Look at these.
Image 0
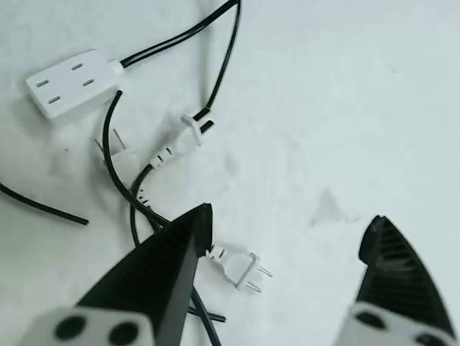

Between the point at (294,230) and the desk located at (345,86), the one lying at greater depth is the desk located at (345,86).
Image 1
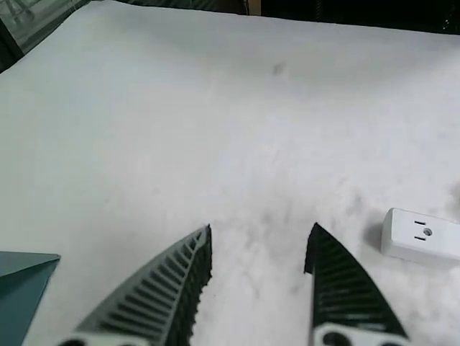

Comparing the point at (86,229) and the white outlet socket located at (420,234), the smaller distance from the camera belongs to the white outlet socket located at (420,234).
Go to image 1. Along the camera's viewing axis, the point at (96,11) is 52.2 centimeters out.
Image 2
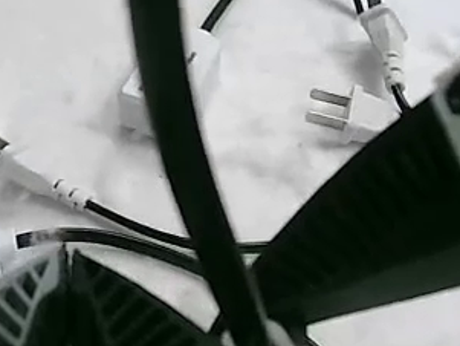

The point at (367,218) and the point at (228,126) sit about 17.3 centimeters from each other.
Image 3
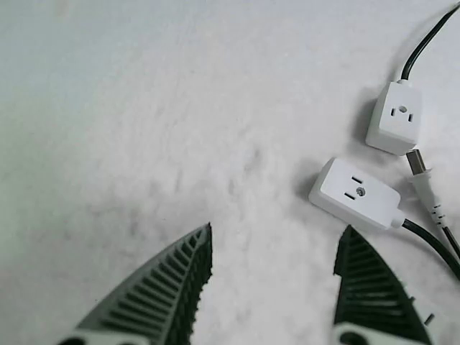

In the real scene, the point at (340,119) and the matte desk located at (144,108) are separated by 14.8 centimeters, point to point.
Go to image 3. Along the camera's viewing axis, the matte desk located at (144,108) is 24.4 centimeters out.
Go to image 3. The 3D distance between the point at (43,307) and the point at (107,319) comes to 14.3 centimeters.
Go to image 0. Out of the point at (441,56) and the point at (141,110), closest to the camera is the point at (141,110).
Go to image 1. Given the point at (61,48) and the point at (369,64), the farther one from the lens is the point at (61,48).
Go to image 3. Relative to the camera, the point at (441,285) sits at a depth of 19.9 centimeters.
